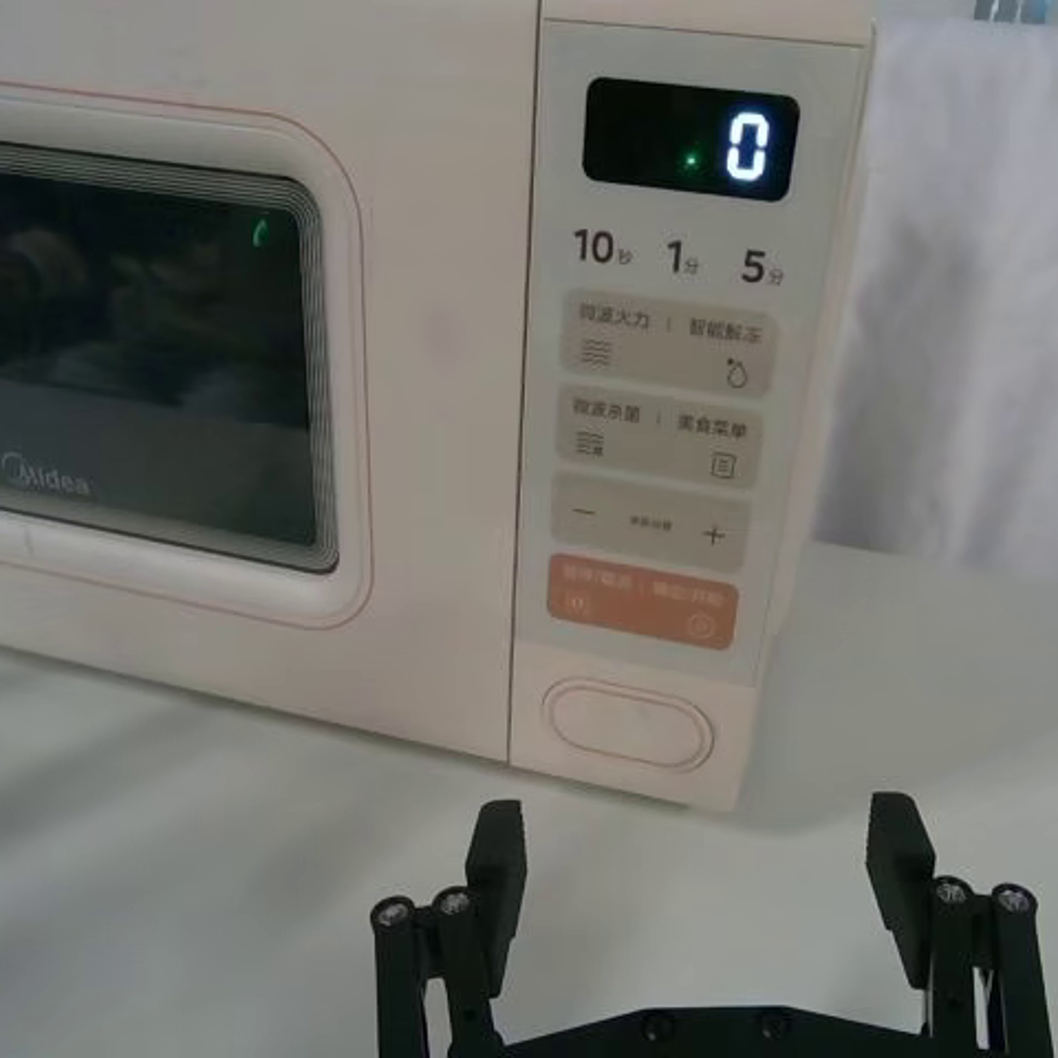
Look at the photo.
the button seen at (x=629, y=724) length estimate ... 2.2 in
